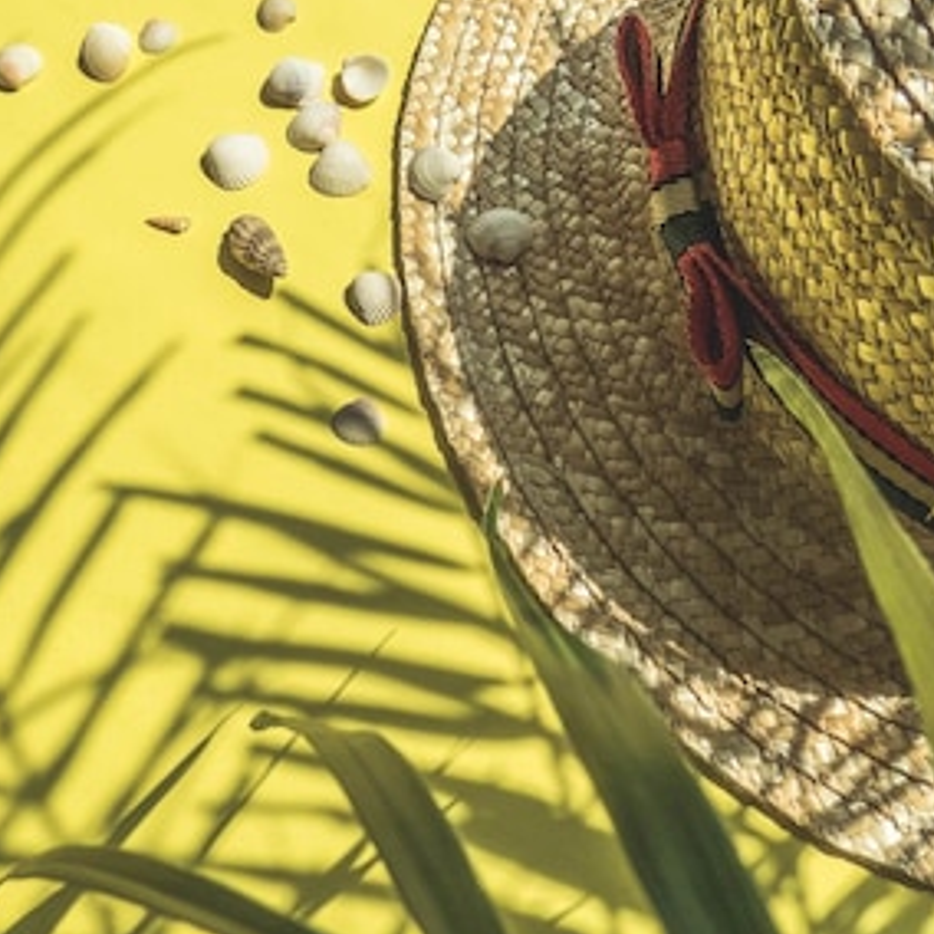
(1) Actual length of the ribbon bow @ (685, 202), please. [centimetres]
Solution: 9.0 cm
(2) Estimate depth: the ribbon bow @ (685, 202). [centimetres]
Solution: 59.6 cm
